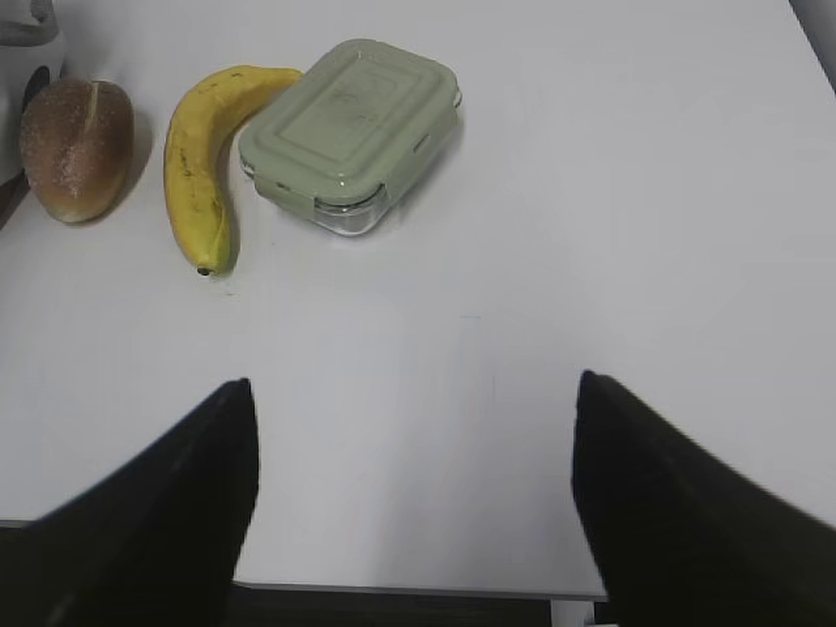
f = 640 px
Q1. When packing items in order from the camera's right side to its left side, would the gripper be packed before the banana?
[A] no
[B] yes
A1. B

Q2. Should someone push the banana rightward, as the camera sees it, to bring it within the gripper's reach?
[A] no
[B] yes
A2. B

